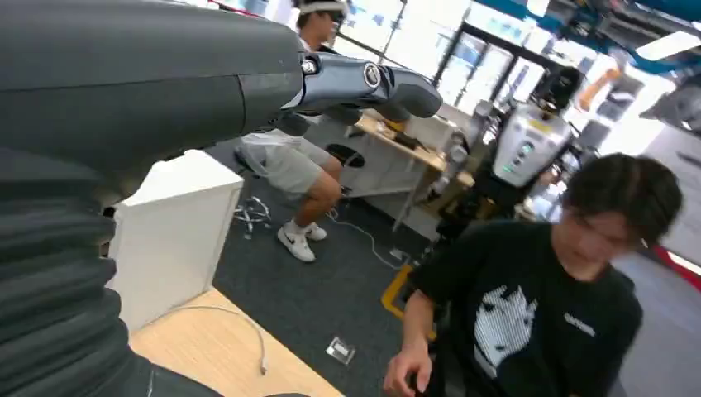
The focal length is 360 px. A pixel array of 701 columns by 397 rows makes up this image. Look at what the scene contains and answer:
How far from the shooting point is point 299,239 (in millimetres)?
1894

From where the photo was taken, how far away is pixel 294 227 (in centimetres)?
190.1
